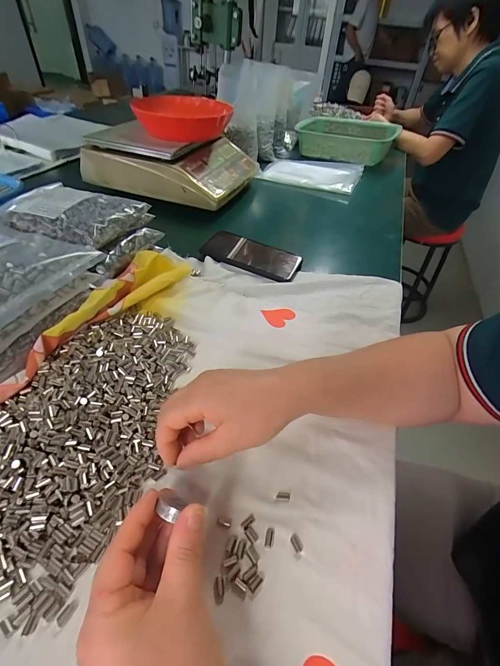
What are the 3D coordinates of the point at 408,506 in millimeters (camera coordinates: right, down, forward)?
(221, 241, 440)

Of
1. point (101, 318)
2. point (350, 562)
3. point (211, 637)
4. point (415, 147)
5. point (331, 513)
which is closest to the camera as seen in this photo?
point (211, 637)

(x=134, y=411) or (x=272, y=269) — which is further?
(x=272, y=269)

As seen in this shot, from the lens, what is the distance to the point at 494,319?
0.962ft

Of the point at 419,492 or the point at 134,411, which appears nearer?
the point at 134,411

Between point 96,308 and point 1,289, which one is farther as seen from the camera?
point 96,308

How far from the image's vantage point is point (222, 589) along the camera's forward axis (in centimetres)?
22.3

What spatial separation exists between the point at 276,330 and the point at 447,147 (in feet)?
3.405

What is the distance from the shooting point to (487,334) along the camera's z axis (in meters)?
0.286

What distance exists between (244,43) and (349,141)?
918 millimetres

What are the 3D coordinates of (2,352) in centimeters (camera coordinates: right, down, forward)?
(-24.5, 1.9, 31.3)

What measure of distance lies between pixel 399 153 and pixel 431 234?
0.390 meters

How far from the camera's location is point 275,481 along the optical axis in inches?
10.99

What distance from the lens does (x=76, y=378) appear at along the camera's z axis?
31.6cm

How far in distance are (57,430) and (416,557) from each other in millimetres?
446

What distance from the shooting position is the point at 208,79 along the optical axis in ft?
4.182

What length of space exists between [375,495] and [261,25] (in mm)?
1854

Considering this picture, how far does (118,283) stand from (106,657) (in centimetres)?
35.0

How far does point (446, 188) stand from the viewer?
1273mm

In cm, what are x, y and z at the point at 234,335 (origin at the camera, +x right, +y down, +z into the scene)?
(-1.9, 0.3, 40.4)

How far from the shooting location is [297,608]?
0.715 feet

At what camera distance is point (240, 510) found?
0.261 metres

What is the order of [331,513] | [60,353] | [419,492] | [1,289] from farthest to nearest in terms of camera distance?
[419,492]
[60,353]
[1,289]
[331,513]
